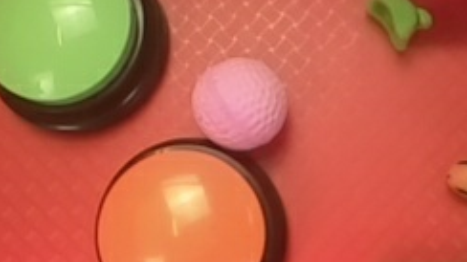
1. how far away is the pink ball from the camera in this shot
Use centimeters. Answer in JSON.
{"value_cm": 26.2}
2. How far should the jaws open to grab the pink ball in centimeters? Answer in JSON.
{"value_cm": 3.9}
